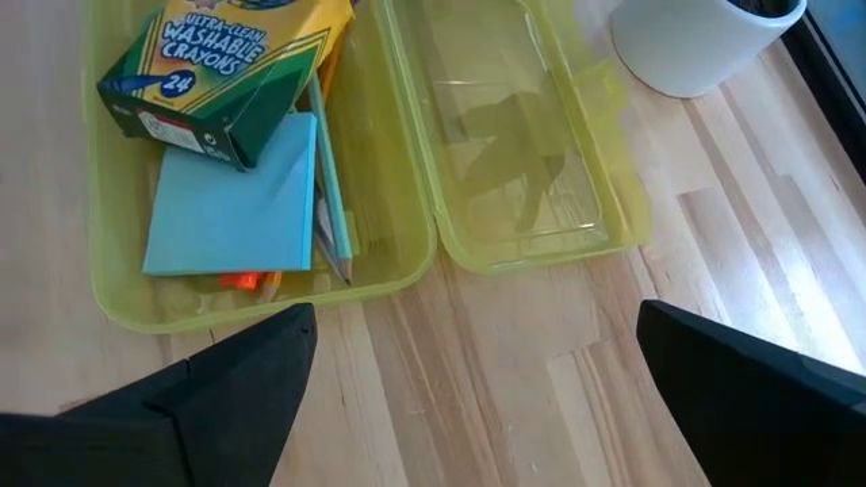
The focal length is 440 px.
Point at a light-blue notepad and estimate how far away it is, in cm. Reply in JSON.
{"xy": [233, 217], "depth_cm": 19.7}
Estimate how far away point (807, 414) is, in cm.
6.3
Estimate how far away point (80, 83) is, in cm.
22.2
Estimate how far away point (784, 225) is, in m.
0.32
